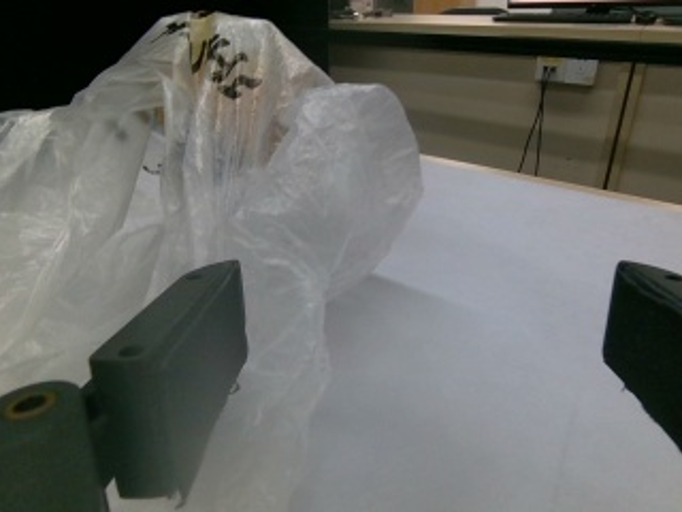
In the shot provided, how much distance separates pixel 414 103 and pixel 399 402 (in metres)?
1.623

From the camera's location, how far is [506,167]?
63.03 inches

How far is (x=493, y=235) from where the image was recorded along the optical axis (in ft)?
1.206

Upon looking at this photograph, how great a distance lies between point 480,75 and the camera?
1513 mm

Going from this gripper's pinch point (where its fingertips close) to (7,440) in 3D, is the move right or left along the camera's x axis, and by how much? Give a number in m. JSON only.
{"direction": "left", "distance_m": 0.058}

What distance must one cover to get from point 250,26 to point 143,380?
212mm

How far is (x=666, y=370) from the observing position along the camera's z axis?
0.239 feet

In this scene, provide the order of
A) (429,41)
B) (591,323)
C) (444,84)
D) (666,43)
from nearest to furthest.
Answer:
(591,323), (666,43), (429,41), (444,84)

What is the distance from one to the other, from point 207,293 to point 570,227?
14.04 inches

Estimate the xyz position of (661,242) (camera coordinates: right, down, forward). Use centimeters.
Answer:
(25.1, -1.1, 34.0)

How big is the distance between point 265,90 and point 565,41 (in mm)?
1032

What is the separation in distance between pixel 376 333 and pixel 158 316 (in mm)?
200

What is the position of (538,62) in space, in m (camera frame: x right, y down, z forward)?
(0.605, -0.592, 1.366)

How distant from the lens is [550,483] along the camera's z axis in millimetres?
179

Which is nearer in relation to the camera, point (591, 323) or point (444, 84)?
point (591, 323)

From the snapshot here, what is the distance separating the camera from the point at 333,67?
1810 mm

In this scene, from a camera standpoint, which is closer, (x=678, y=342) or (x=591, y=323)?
(x=678, y=342)

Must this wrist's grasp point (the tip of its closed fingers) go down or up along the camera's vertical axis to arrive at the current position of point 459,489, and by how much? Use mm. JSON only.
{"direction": "down", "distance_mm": 88}

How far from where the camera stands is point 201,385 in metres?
0.082

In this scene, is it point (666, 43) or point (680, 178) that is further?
point (680, 178)

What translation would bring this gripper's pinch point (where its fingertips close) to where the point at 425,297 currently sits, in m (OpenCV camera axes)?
(0.036, 0.021, 0.189)

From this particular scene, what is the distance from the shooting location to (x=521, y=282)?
0.306 meters

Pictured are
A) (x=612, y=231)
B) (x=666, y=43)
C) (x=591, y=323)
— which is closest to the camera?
(x=591, y=323)

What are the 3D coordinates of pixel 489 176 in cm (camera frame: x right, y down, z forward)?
(15.9, -8.5, 48.3)

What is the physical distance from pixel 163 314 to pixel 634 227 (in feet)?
1.296

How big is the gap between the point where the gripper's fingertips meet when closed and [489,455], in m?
0.123

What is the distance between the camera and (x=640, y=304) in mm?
78
